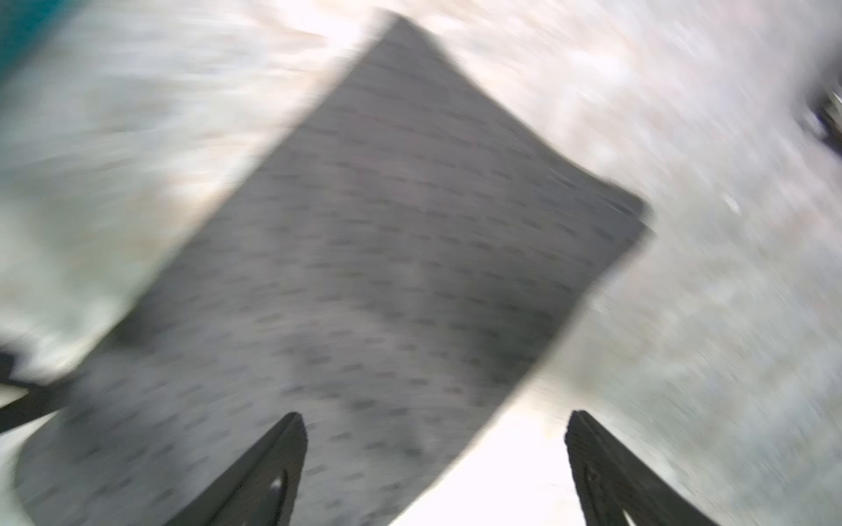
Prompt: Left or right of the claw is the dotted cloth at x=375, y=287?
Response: left

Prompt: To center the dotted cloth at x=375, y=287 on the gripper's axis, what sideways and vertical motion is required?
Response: left: 0.039 meters, then down: 0.026 meters

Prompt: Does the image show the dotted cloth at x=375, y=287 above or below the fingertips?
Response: above

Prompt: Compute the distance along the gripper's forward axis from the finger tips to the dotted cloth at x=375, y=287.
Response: 0.125 meters

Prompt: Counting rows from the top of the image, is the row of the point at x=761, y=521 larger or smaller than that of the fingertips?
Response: larger

